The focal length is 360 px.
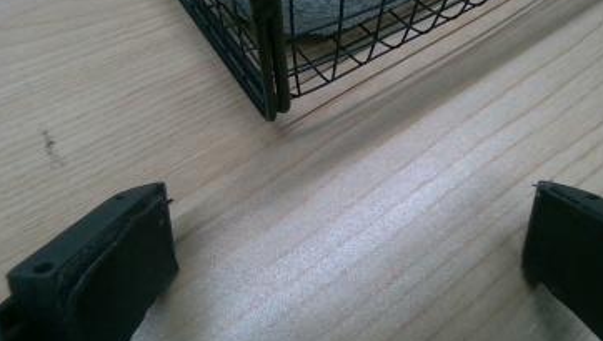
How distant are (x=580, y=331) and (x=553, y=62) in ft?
0.29

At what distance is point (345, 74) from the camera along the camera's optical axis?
0.406 feet

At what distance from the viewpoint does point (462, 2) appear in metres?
0.14

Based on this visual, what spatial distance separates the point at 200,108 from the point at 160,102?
0.047ft

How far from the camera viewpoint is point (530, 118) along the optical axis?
4.53 inches

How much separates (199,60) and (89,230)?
8.3 centimetres

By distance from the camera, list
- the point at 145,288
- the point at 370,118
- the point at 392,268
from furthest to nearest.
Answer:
the point at 370,118 → the point at 392,268 → the point at 145,288

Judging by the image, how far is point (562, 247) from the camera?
0.07 metres

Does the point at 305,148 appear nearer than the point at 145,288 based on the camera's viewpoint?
No

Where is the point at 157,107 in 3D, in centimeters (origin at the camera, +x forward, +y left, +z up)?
(12.2, 4.8, 2.1)

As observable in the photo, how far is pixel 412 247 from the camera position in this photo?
0.321 ft

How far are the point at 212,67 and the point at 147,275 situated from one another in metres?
0.08

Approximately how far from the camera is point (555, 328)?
0.286 ft

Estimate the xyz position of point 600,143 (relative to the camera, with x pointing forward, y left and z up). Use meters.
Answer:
(0.110, -0.094, 0.008)

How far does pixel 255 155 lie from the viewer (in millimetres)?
112

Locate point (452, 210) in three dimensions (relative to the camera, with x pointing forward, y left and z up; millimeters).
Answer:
(102, -43, -11)

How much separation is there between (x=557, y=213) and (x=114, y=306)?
0.294ft

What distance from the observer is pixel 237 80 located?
0.12 meters

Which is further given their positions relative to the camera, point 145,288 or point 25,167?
point 25,167

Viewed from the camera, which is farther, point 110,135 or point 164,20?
point 164,20

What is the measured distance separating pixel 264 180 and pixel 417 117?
0.176 feet

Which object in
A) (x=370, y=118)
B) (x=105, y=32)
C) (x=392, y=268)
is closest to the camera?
(x=392, y=268)

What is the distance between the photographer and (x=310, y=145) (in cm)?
11.3
